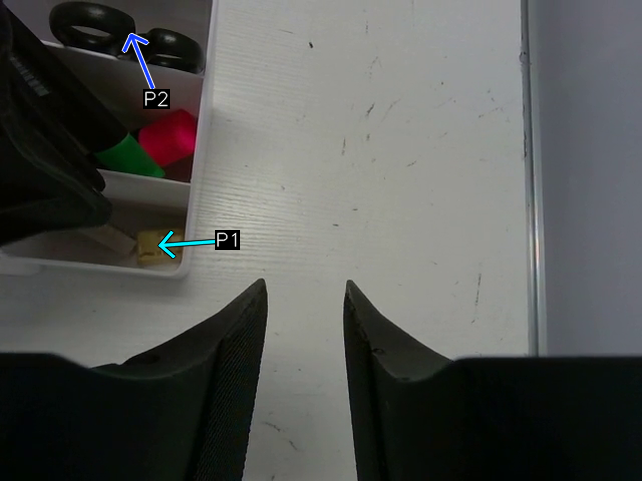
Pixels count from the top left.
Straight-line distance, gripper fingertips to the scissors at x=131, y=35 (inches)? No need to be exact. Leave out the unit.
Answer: 5
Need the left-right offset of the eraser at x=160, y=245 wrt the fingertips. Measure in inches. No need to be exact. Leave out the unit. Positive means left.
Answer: 4
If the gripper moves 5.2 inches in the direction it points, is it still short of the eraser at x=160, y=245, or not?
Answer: No.
